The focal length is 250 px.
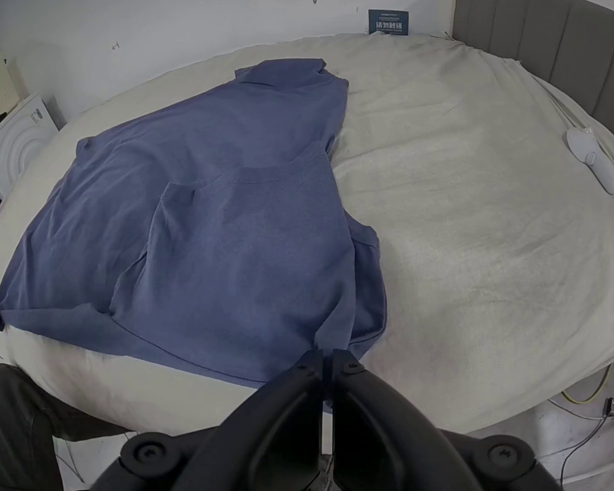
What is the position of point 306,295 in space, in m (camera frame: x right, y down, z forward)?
(0.000, 0.033, 0.164)

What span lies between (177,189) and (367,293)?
219 millimetres

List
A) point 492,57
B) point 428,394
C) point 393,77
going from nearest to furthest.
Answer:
point 428,394
point 393,77
point 492,57

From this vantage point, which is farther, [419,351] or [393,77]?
[393,77]

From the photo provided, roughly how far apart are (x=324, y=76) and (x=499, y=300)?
1.336ft

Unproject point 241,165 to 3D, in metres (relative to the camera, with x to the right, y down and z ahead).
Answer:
(-0.075, -0.089, 0.267)

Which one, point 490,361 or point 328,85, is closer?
point 490,361

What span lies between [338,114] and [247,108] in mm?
146

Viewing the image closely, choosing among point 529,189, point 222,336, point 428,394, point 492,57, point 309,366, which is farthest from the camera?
point 492,57

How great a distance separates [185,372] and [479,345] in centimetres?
21.6

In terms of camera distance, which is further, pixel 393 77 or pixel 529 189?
pixel 393 77

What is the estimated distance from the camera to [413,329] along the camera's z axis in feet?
0.492

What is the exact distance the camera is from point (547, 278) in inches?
5.65

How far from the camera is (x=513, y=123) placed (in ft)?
0.869

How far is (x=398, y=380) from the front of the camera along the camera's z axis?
13.4cm

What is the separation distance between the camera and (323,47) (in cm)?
58.2

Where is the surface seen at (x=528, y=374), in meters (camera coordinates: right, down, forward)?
(0.158, 0.095, 0.117)

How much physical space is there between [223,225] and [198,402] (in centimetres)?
14.5

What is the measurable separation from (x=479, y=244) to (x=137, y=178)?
0.405m

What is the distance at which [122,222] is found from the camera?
0.247 m

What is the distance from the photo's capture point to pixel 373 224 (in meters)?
0.201

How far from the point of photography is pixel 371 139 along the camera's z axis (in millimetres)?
268

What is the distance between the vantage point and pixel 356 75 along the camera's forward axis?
388 mm
